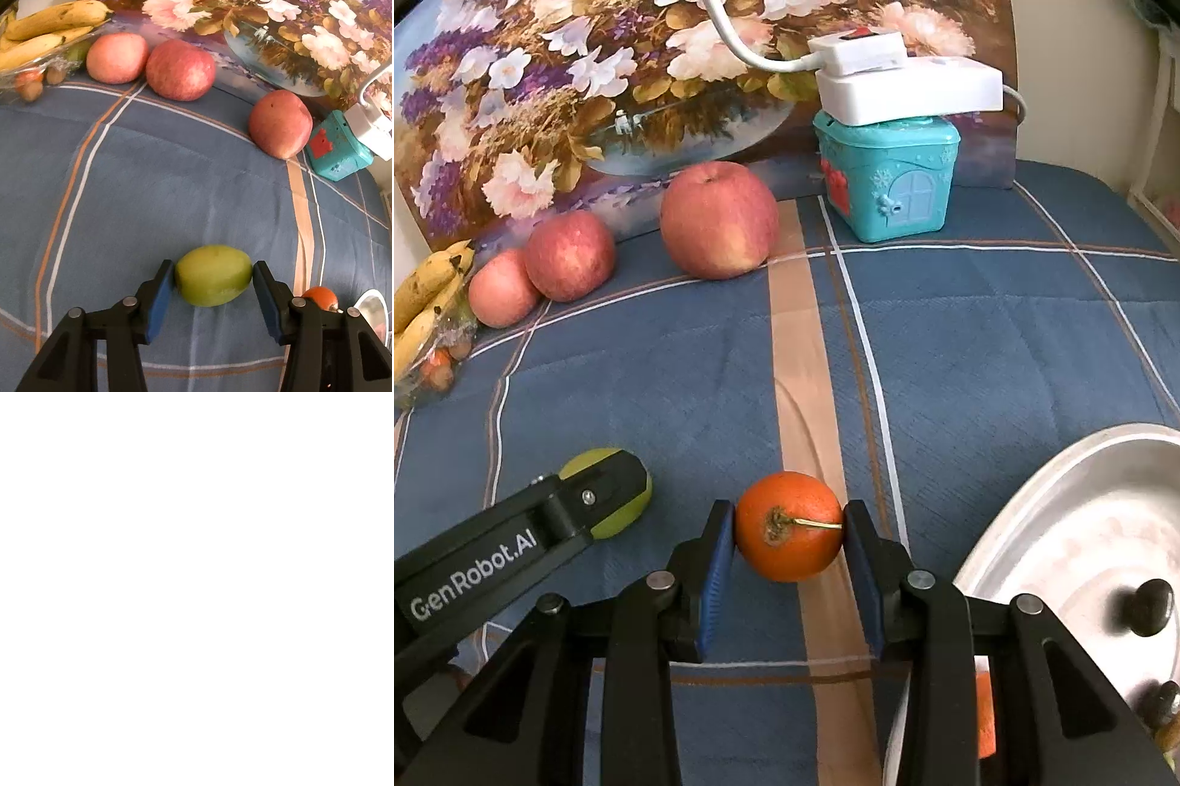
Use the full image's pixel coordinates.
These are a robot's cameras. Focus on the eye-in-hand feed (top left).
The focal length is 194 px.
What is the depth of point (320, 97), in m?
0.22
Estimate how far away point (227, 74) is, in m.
0.21
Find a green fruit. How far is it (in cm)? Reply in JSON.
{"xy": [213, 280], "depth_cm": 10.0}
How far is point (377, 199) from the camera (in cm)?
37.6
